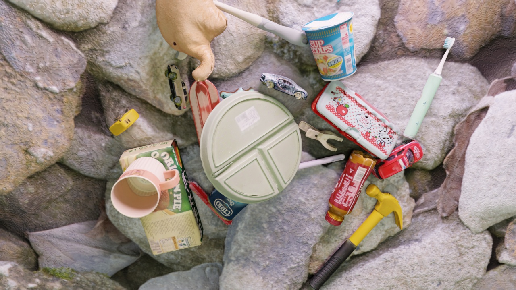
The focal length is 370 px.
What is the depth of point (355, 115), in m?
0.743
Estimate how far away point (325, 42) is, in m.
0.666
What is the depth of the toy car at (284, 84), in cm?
75.1
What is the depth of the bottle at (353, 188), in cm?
83.2
